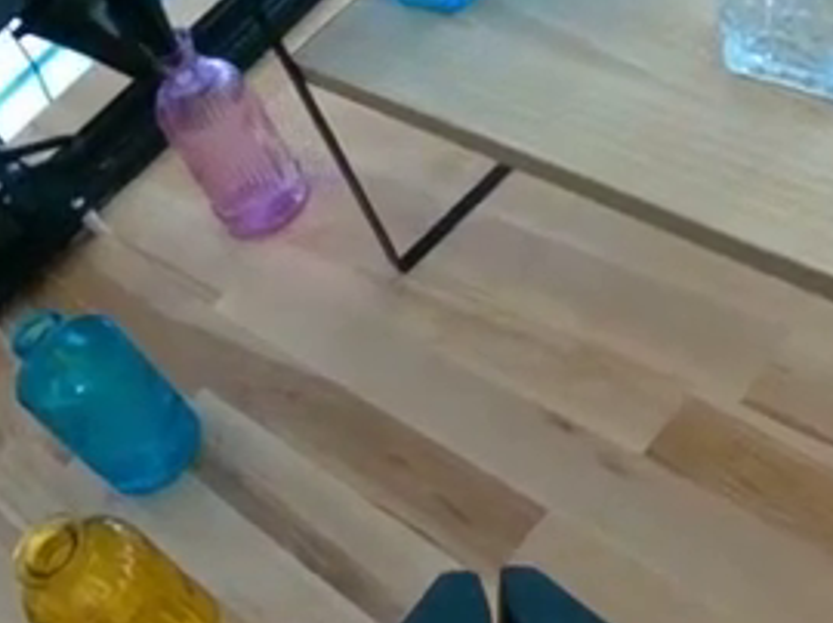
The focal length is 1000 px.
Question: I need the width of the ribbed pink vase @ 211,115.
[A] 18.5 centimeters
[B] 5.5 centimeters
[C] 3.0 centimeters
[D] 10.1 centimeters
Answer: B

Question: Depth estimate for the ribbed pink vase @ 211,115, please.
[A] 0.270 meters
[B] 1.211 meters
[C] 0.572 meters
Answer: C

